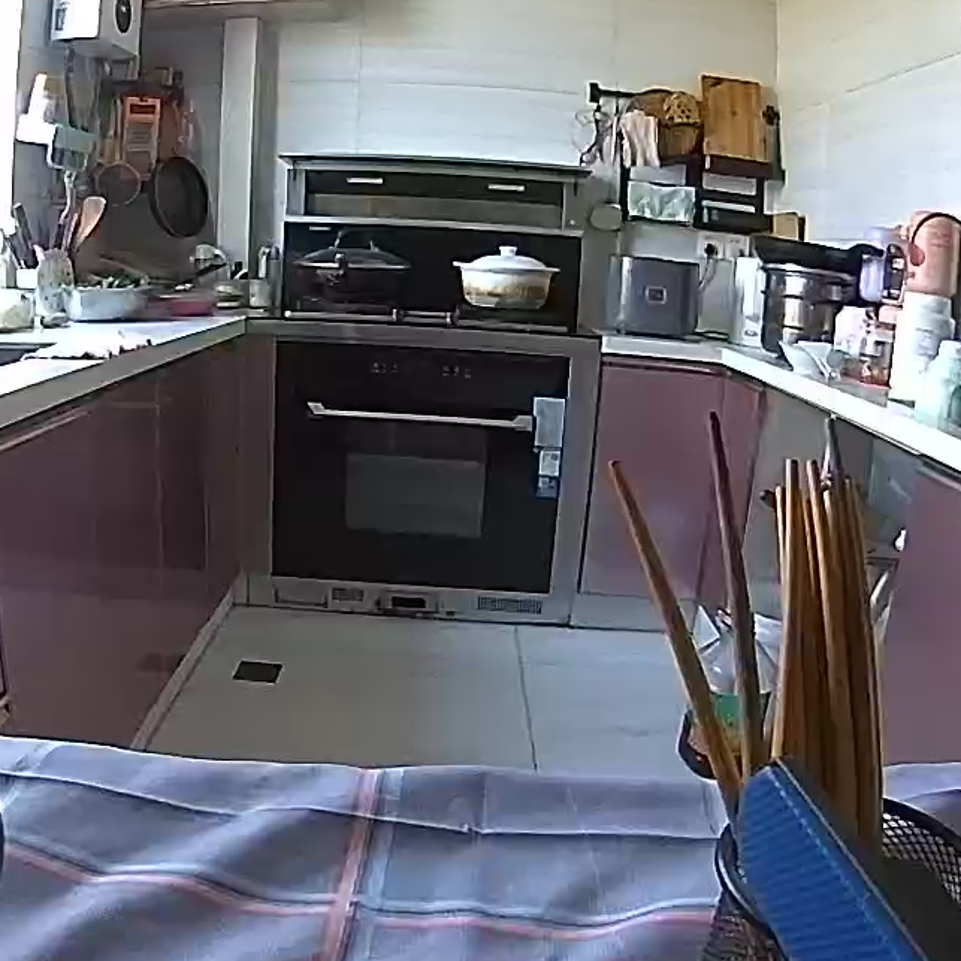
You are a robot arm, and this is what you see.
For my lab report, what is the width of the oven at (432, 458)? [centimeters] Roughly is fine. 84 centimeters
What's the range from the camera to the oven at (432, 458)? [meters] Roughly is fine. 2.41 meters
